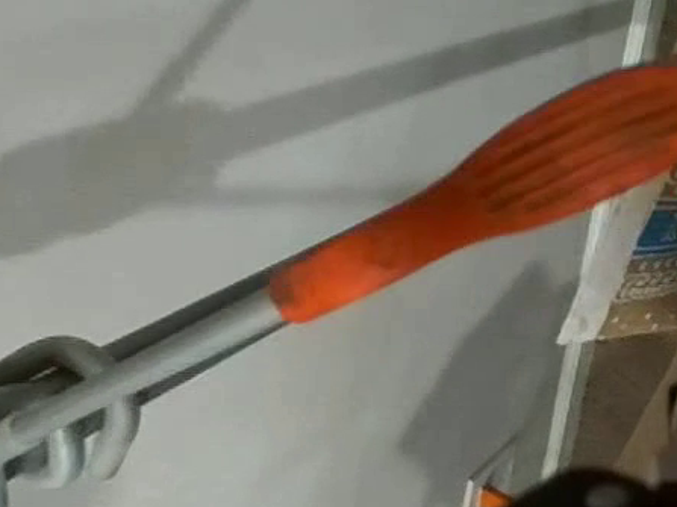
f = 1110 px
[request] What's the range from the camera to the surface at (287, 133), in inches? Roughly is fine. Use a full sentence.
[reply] The z-distance from the camera to the surface at (287, 133) is 30 inches.
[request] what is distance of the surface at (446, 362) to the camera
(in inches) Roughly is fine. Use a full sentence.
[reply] Along the camera's viewing axis, the surface at (446, 362) is 44 inches out.
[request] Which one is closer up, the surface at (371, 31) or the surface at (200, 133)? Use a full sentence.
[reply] In the comparison between the surface at (371, 31) and the surface at (200, 133), the closer to the camera is the surface at (200, 133).
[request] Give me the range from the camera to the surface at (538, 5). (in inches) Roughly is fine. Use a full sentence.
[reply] Judging by eye, the surface at (538, 5) is 41 inches from the camera.
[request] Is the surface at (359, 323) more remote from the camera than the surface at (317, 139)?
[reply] yep
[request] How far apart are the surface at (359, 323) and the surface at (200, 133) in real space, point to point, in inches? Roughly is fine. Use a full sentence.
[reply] Between the surface at (359, 323) and the surface at (200, 133), the distance is 11 inches.
